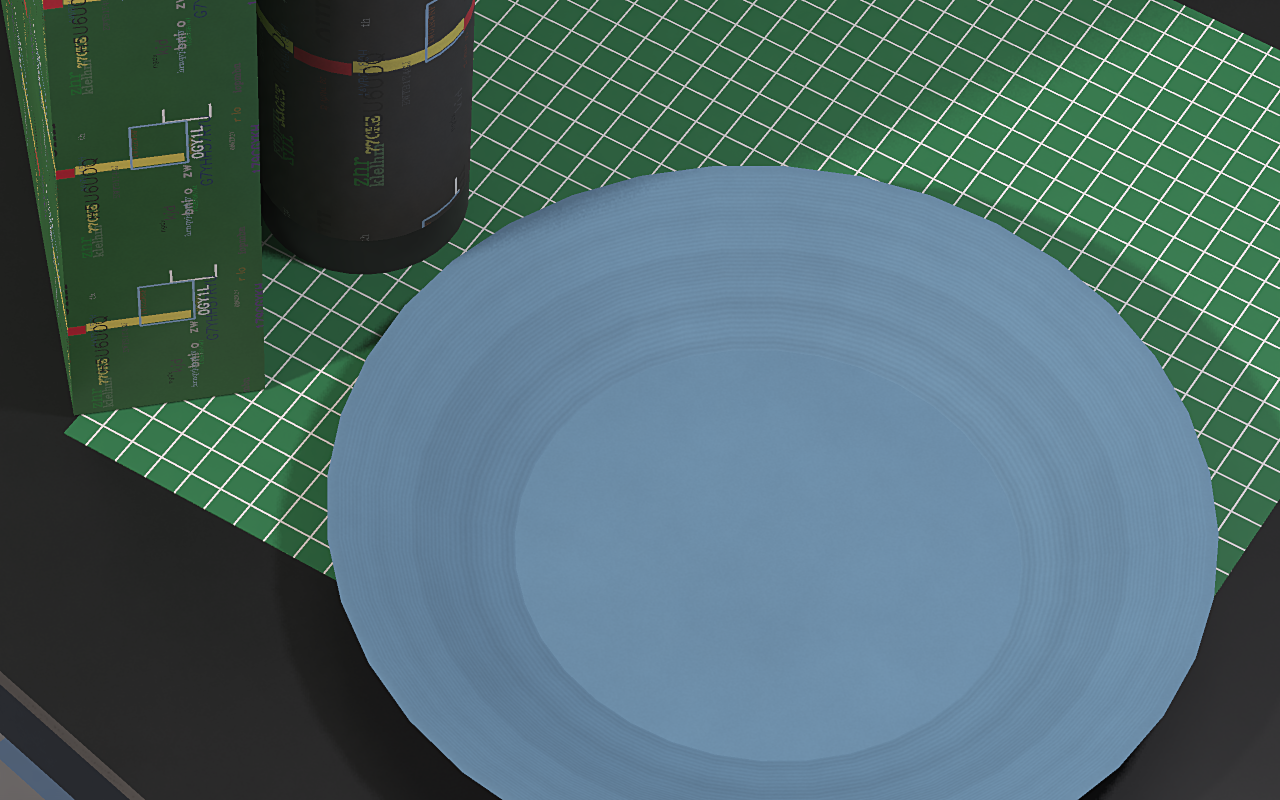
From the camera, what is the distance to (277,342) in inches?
52.94

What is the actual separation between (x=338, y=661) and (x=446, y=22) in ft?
0.57

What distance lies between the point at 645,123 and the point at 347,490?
175mm

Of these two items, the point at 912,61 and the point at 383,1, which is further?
the point at 912,61

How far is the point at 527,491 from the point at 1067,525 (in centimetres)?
14.8

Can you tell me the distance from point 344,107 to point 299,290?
7.3cm

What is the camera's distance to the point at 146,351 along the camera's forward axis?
1.31 meters

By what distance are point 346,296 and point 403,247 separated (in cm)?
2.1

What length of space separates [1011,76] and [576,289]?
0.533ft

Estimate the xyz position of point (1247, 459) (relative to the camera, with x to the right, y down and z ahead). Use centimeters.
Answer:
(16.9, 1.7, 133.6)

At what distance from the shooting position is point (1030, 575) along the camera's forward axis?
4.270ft

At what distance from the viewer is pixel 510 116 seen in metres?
1.40

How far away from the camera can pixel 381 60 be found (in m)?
1.29

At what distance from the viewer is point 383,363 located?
1.31 meters

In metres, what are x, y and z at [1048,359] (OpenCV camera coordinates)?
(0.114, -0.011, 1.334)

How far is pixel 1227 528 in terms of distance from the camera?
1.32m

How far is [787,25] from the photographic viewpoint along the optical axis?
1.43 meters

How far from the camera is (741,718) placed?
127.0 cm

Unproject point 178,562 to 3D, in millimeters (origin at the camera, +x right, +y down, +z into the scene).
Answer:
(-125, 44, 1297)

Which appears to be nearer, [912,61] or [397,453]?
[397,453]
